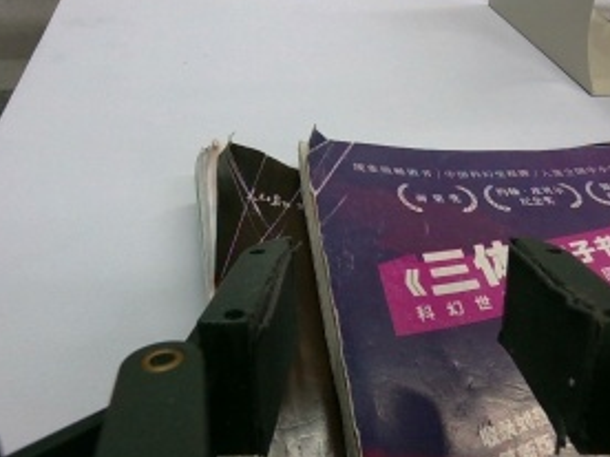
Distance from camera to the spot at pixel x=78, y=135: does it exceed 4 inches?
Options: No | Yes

Yes

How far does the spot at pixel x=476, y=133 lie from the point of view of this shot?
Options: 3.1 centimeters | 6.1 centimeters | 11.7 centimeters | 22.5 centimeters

22.5 centimeters

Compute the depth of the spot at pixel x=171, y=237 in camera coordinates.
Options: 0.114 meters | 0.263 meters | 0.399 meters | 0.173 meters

0.173 meters

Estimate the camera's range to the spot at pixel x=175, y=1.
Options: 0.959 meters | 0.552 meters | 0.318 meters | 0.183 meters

0.318 meters

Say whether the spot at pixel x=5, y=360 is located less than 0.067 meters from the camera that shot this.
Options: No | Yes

No

